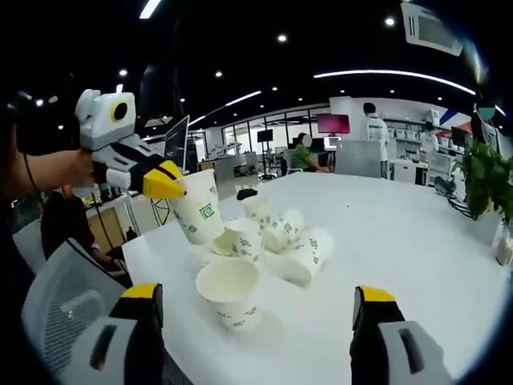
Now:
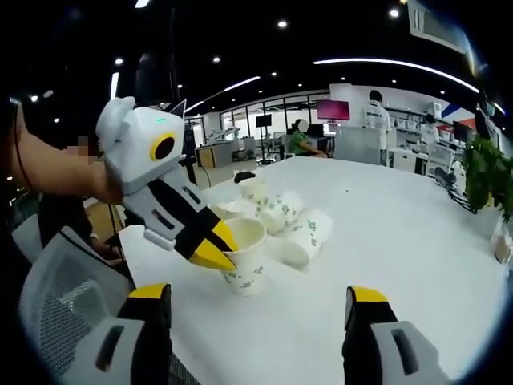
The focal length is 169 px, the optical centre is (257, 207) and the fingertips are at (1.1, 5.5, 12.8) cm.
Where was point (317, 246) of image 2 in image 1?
[319, 264]
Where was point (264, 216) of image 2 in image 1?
[267, 235]
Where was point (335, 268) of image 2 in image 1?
[336, 284]
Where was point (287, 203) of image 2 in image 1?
[289, 221]
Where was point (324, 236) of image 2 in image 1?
[326, 253]
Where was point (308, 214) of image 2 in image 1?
[310, 232]
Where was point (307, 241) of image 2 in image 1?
[309, 259]
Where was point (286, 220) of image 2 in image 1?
[288, 238]
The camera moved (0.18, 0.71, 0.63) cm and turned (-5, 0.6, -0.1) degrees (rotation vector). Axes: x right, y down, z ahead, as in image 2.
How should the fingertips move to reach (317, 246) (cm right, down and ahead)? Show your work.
Same point in image 1: (319, 264)
Lens distortion: small
Corrected for the turn = (319, 264) rotated by (5, -0.6, 0.1) degrees = (315, 248)
Disparity in x = 315 - 317 = -2 px, too small to triangulate
Depth ≈ 24.1 cm
Right of the camera ≈ 9.2 cm
Down from the camera ≈ 6.0 cm
Offset = (right, down, depth) - fingertips = (9.2, 6.0, 24.1) - (1.1, 5.5, 12.8) = (8.1, 0.5, 11.3) cm
Between the fingers? no
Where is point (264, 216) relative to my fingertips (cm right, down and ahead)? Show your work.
Same point in image 1: (267, 235)
Lens distortion: small
Corrected for the turn = (267, 235) rotated by (5, -0.6, 0.1) degrees = (265, 220)
Disparity in y = 220 - 216 = 4 px, too small to triangulate
Depth ≈ 33.3 cm
Right of the camera ≈ 1.5 cm
Down from the camera ≈ 1.9 cm
Offset = (right, down, depth) - fingertips = (1.5, 1.9, 33.3) - (1.1, 5.5, 12.8) = (0.4, -3.6, 20.5) cm
Between the fingers? no
